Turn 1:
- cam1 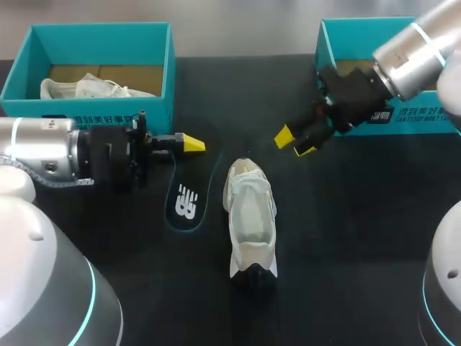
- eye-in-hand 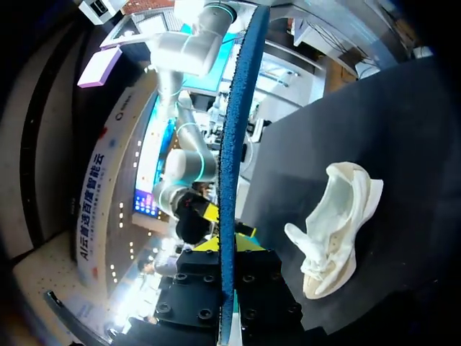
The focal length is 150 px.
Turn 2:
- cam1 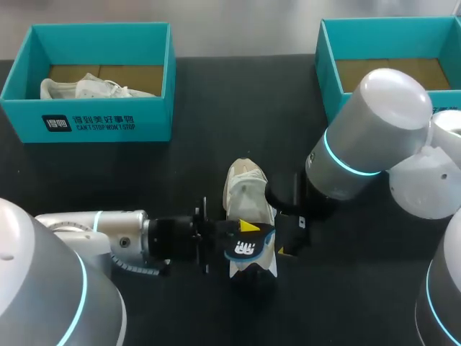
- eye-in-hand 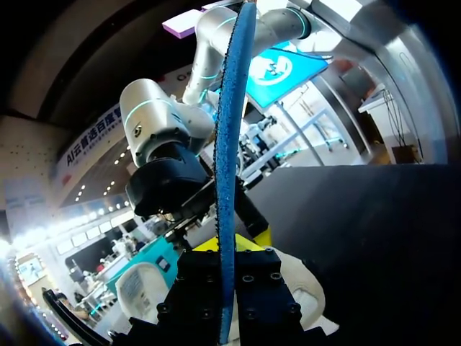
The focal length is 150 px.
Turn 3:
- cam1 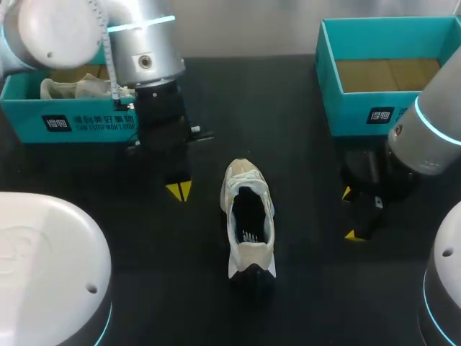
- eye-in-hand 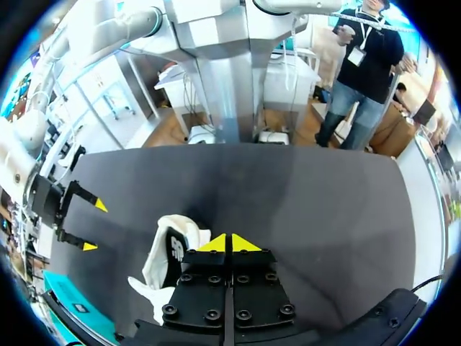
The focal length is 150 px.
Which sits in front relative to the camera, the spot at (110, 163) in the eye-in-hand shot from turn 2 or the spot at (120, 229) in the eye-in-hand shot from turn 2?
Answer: spot at (120, 229) in the eye-in-hand shot from turn 2
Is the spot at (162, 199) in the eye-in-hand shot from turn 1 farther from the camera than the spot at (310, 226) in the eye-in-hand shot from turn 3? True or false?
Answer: True.
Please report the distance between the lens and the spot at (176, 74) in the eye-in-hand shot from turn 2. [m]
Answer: 4.9
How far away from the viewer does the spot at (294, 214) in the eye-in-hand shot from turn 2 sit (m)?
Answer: 0.3
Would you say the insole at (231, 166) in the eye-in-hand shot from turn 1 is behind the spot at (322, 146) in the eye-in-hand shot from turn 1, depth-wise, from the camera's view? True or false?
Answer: False.
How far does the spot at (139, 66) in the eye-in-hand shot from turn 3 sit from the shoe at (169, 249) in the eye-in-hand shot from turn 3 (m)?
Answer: 2.0
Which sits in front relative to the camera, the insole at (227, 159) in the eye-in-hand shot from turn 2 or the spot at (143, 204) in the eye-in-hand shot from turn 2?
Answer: insole at (227, 159) in the eye-in-hand shot from turn 2
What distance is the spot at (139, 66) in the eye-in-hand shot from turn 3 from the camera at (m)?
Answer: 1.2
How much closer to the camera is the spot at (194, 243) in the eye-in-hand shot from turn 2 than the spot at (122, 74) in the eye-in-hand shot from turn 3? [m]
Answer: 0.5
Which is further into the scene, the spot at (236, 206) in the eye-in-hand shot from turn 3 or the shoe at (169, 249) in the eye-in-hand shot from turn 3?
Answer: spot at (236, 206) in the eye-in-hand shot from turn 3
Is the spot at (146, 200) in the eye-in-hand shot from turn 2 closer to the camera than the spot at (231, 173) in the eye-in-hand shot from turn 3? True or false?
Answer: True.
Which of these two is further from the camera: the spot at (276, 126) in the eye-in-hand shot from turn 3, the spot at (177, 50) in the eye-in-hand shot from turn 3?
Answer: spot at (276, 126) in the eye-in-hand shot from turn 3
